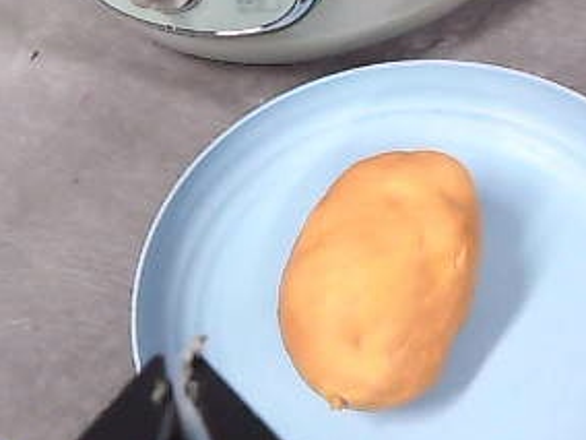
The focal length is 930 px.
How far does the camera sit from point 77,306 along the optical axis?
383mm

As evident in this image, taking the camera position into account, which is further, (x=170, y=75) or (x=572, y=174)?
(x=170, y=75)

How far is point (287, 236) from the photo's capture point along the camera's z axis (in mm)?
376

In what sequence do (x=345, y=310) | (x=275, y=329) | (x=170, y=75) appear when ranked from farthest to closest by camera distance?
(x=170, y=75), (x=275, y=329), (x=345, y=310)

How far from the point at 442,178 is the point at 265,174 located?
0.297 feet

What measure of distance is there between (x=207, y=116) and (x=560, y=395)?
19.1 cm

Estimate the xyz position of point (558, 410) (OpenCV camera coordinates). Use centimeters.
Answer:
(8.7, 6.3, 32.5)

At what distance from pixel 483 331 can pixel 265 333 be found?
0.079 m

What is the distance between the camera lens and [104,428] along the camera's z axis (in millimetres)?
103

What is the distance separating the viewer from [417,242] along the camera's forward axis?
30.4 cm

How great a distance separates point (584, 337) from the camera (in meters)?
0.336

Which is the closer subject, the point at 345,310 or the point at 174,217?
the point at 345,310

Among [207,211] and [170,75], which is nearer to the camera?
[207,211]

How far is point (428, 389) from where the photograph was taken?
319 millimetres

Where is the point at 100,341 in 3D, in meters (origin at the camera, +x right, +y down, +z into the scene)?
(-0.078, 0.050, 0.373)

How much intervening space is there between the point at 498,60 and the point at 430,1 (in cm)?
4.5

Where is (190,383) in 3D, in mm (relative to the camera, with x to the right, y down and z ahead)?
(-13, 21, 118)

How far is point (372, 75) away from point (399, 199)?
91 millimetres

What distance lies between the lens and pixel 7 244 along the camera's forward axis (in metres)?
0.406

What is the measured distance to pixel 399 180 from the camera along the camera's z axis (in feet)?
1.042

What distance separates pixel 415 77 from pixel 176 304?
0.134 m

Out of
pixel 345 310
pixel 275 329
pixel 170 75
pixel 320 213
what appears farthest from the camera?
pixel 170 75

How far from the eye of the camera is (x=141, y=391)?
0.376 feet
